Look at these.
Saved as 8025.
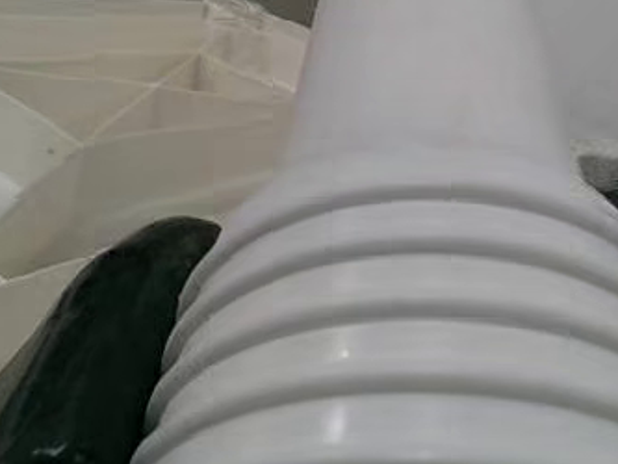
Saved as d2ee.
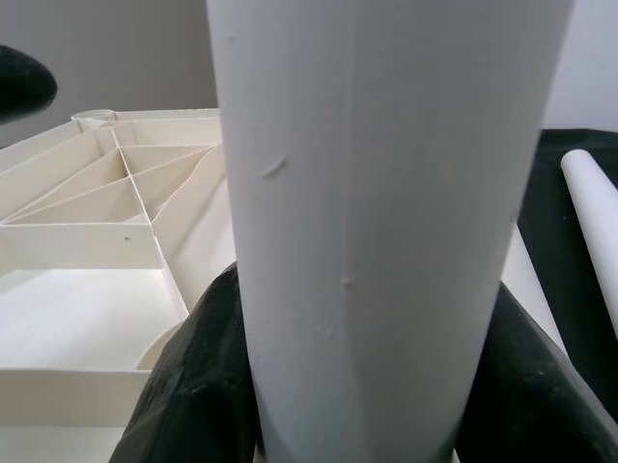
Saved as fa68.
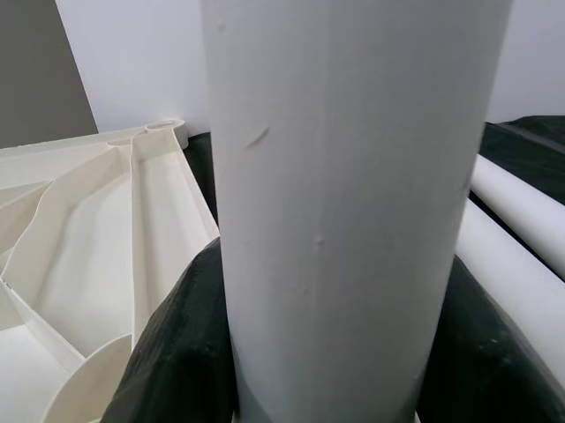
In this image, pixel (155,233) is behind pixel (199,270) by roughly 0.248 metres.
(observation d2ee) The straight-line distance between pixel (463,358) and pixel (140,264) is 0.245 metres.
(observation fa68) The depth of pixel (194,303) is 0.062 metres.
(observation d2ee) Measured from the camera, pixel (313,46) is 0.046 metres away.
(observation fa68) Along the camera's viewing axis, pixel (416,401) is 0.063 metres out.
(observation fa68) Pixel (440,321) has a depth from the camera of 0.060 metres.
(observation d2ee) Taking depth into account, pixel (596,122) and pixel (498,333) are 0.512 metres apart.
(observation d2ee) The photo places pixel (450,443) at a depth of 0.063 metres.
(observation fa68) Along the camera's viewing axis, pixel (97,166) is 0.465 metres out.
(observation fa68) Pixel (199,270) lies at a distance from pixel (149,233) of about 0.269 metres.
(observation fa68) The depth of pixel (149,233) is 0.317 metres.
